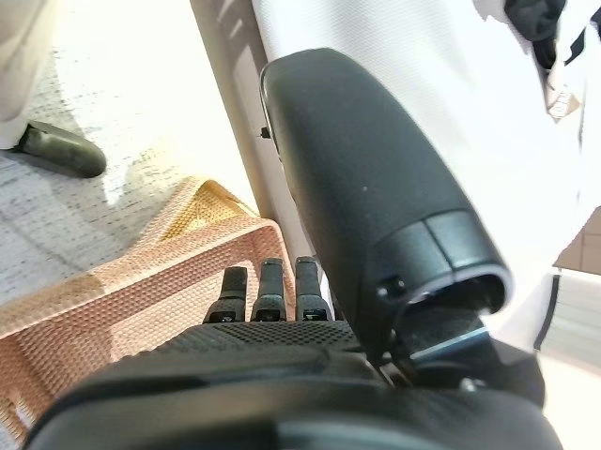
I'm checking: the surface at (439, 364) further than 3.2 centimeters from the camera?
yes
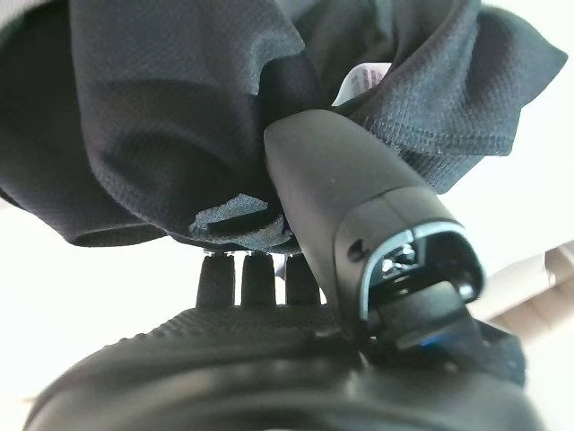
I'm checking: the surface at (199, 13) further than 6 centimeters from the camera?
yes
